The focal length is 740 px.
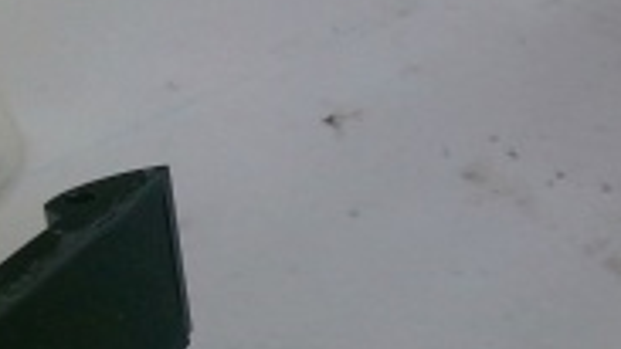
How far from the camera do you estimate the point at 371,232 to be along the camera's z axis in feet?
0.663

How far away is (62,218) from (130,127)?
0.528ft

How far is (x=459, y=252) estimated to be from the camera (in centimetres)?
19.4

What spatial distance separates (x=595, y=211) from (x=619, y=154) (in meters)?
0.029

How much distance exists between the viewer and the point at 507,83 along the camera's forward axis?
0.252 m

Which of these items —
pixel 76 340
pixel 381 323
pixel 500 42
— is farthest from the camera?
pixel 500 42

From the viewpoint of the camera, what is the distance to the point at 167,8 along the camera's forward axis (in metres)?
0.303

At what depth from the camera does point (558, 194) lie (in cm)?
20.8

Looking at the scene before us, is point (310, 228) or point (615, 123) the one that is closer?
point (310, 228)

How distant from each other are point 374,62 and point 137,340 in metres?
0.192

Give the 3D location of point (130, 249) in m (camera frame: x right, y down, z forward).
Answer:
(-0.020, 0.009, 0.089)

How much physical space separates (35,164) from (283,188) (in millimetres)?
73

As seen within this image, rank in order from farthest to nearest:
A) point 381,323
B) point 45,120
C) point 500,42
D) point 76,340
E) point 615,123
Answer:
point 500,42
point 45,120
point 615,123
point 381,323
point 76,340

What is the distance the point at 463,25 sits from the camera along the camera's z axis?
28.3cm

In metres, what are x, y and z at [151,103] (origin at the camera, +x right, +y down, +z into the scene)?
(-0.050, -0.023, 0.255)

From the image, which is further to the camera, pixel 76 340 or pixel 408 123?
pixel 408 123

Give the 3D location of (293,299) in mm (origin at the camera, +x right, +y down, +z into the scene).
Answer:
(-3, 31, 187)

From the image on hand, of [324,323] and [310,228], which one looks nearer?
[324,323]

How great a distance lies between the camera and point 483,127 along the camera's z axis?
23.4cm

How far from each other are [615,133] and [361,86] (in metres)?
0.088

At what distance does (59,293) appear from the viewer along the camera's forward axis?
76 millimetres

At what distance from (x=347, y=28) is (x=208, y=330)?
144mm

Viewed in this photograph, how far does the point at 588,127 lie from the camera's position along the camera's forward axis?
0.231 meters
